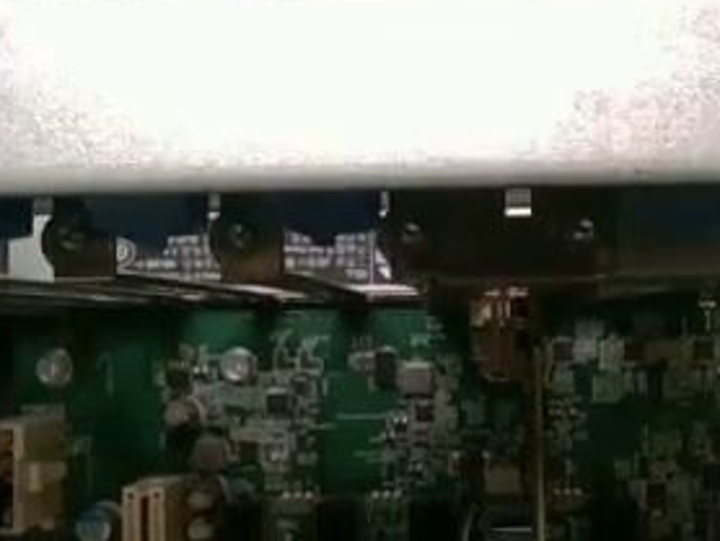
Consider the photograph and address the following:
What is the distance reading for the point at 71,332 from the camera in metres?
0.240

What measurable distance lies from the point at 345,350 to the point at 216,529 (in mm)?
49

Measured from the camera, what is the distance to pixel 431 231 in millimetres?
121

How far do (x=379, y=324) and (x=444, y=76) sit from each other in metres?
0.155

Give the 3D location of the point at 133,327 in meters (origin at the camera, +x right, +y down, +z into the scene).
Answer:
(-0.051, 0.013, 0.239)

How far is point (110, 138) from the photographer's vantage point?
0.084m

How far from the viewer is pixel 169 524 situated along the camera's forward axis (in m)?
0.223

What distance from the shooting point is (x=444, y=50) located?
3.21 inches

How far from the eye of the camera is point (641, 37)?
80mm

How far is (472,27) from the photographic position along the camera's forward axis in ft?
0.267

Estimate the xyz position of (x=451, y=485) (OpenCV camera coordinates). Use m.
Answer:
(0.021, 0.049, 0.229)

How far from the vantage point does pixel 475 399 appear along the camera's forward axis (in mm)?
230

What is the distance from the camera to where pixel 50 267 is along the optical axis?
5.35 inches

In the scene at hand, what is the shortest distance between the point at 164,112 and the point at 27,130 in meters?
0.011

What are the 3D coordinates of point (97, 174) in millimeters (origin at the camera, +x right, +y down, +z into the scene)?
(-21, -8, 84)
